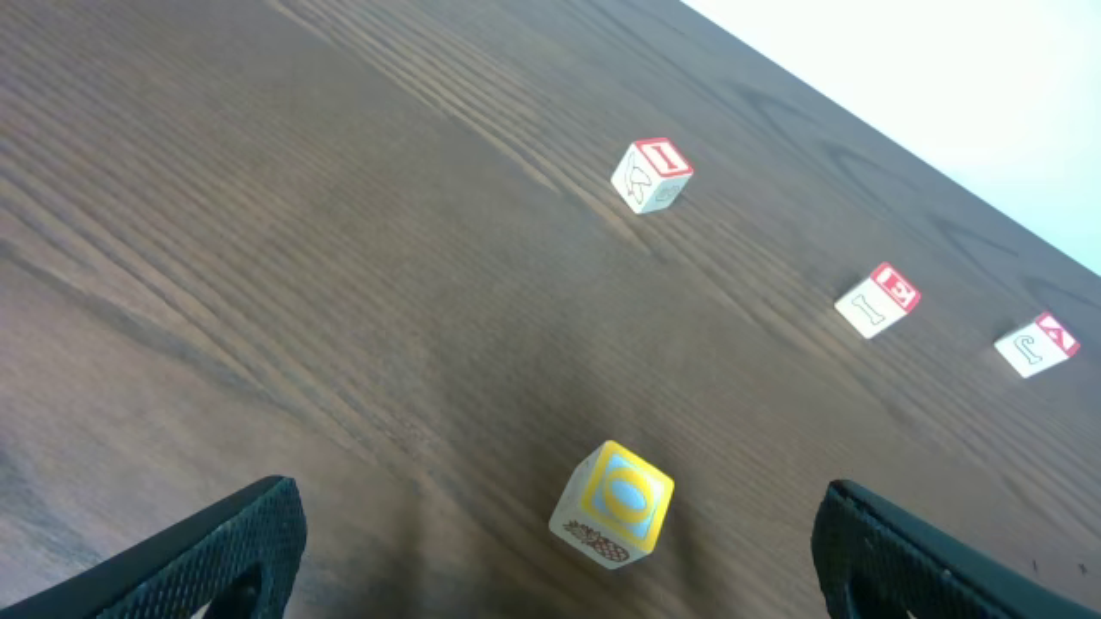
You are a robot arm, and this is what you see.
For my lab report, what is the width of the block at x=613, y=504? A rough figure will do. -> 4 centimetres
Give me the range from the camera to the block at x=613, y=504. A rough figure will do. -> 19 centimetres
